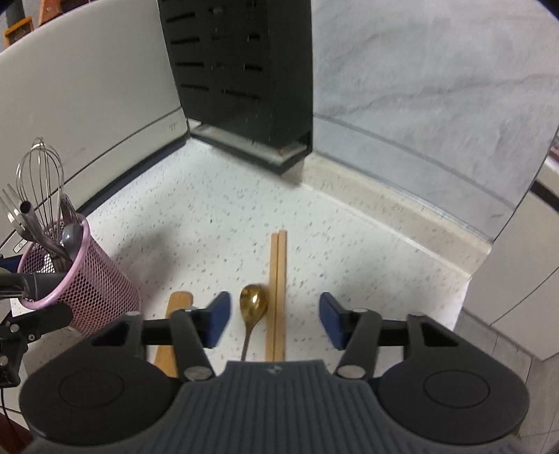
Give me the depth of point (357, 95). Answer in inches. Around 7.6 inches.
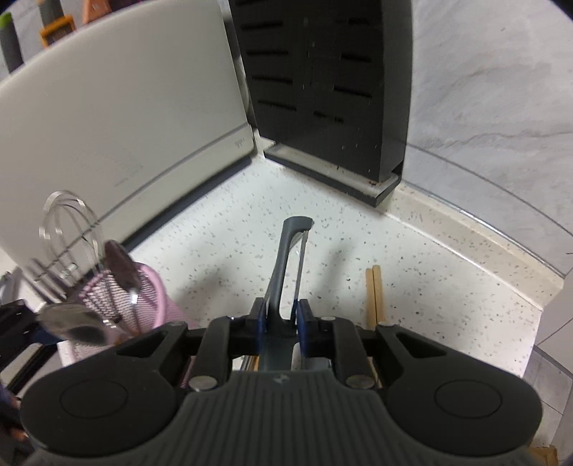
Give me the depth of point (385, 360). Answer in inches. Around 2.9 inches.
